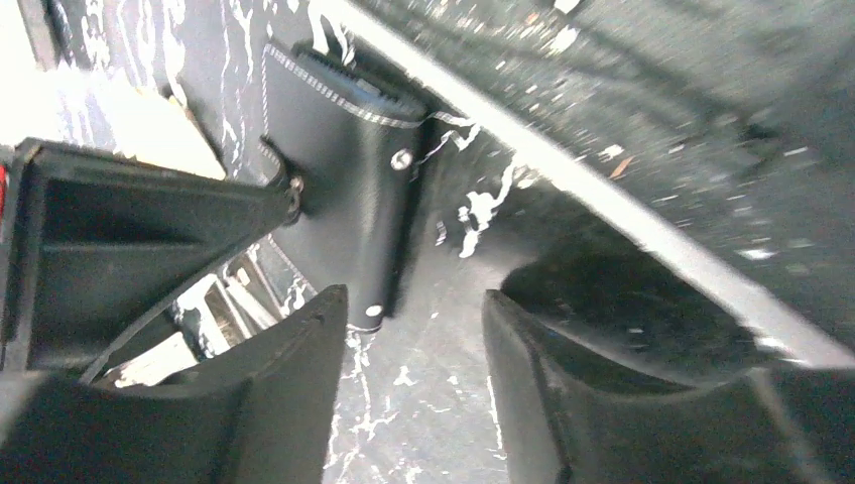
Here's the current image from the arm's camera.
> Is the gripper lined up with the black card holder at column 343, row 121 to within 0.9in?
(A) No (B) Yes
(A)
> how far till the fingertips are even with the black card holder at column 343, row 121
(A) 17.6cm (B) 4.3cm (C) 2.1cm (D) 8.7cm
(B)
